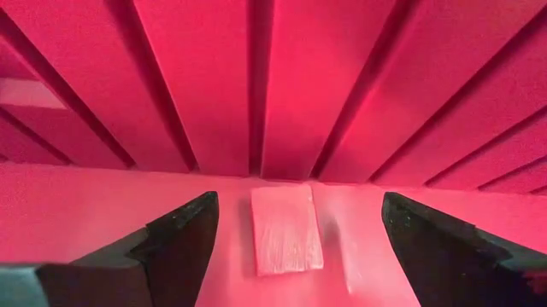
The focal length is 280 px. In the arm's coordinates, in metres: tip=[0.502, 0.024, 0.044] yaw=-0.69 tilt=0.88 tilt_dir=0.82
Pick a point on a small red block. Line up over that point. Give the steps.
Small red block: at (287, 241)
Spot straight below the gripper: (293, 222)
Offset right in the picture ≈ -0.004 m
Offset up in the picture ≈ -0.008 m
Picture right, in the arm's axes = (cos(yaw), sin(yaw)) = (cos(-0.69), sin(-0.69)) = (0.771, -0.637)
Picture up, in the arm's axes = (-sin(yaw), cos(yaw)) = (0.637, 0.771)
Move = offset right × picture right + offset up × picture up = -0.004 × (0.771, -0.637) + (-0.008) × (0.637, 0.771) = (-0.008, -0.004) m
Target = tip + move = (0.502, 0.024) + (-0.008, -0.004) = (0.494, 0.020) m
Length of the move = √((-0.008)² + (-0.004)²) = 0.009 m
Lined up already (within 0.02 m)? 0.009 < 0.02, so yes
